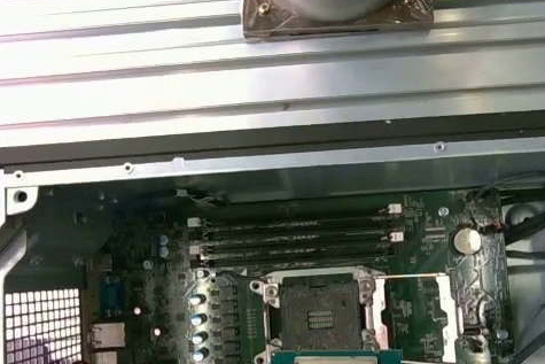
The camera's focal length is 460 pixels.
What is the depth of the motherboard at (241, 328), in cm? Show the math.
Physical span ≈ 30.2 cm
Opposite edges: (92, 334), (510, 319)
Span in the image = √((510 - 92)² + (334 - 319)²) = 418 px
Distance = focal length · physical span / span in the image = 460 · 30.2 / 418 = 33.2 cm
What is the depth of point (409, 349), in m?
0.339
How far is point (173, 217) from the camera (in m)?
0.350
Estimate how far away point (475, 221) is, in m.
0.344
